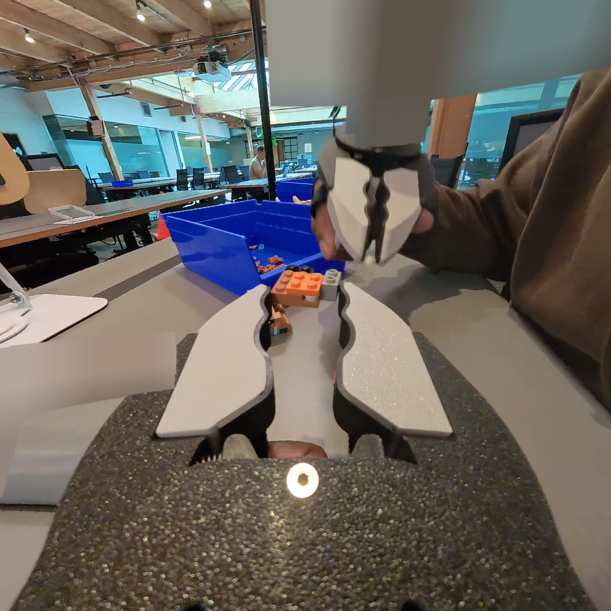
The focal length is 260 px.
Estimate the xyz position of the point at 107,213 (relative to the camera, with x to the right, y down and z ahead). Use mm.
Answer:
(-1375, -642, 1779)

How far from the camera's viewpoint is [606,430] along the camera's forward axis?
182 millimetres

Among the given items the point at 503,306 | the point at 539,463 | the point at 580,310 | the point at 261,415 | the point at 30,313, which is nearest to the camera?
the point at 261,415

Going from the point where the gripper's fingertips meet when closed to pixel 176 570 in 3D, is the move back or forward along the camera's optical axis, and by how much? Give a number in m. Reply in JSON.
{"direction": "back", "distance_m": 0.105}

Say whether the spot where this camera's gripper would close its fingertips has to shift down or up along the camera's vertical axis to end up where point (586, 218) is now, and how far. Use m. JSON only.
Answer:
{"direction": "up", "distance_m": 0.065}

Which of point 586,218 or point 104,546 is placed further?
point 586,218

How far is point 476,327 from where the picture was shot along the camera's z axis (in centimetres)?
29.6

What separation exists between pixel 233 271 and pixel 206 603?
353mm

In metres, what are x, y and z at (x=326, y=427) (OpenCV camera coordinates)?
(0.016, 0.092, 0.195)

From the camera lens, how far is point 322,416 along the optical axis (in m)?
0.203

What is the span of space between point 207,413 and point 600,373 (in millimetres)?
288

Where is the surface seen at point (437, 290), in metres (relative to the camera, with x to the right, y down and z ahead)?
(0.197, -0.023, 0.384)

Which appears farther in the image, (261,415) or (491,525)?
(261,415)

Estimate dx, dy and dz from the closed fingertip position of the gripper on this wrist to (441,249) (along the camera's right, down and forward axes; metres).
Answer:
(0.185, -0.068, 0.205)

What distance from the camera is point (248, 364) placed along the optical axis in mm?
80

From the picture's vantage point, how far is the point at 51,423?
0.520 feet

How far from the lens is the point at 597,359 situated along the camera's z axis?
204mm

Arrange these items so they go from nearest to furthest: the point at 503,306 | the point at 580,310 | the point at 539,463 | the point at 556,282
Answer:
the point at 539,463 → the point at 580,310 → the point at 556,282 → the point at 503,306

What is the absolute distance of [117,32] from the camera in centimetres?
421.7

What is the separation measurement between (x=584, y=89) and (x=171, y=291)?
0.549 metres

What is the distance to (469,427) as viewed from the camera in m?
0.063

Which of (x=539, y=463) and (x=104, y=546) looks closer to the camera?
(x=104, y=546)

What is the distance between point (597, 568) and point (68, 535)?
0.215 metres

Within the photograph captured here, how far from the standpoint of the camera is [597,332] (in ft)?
0.654

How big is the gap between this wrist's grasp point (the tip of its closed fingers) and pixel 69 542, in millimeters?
119

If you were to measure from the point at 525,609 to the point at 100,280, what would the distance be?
0.609m

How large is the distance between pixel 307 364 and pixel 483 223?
0.307 meters
